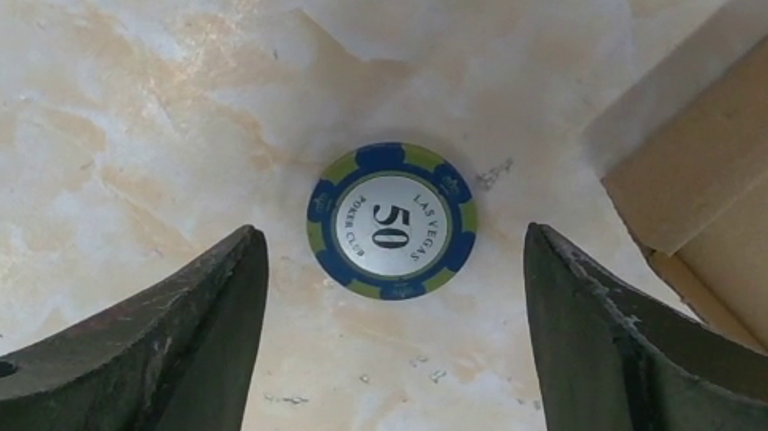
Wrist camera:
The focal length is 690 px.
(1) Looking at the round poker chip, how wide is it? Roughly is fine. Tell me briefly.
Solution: About 0.04 m.
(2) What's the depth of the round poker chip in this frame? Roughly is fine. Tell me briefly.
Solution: It's about 0.16 m away.
